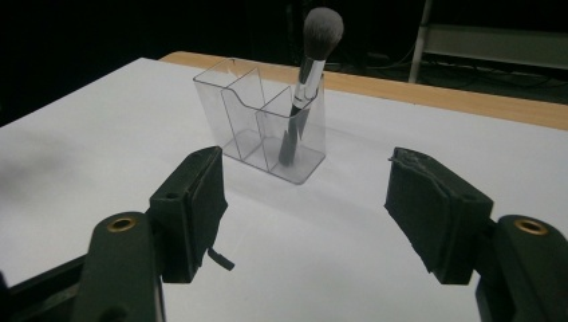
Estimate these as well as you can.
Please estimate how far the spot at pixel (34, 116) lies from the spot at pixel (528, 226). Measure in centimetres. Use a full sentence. The distance of the spot at pixel (34, 116) from the spot at pixel (528, 226) is about 67.6 cm.
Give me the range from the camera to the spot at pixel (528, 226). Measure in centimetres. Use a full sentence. The camera is separated from the spot at pixel (528, 226) by 6.5 cm.
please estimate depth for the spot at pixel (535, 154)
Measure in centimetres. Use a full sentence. From the viewpoint of this photo, the spot at pixel (535, 154) is 30.1 cm away.
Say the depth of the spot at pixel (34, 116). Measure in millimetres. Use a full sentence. The estimated depth of the spot at pixel (34, 116) from the camera is 513 mm.
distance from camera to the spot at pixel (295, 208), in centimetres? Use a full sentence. The spot at pixel (295, 208) lies at roughly 28.8 cm from the camera.
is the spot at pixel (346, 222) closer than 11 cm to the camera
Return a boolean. false
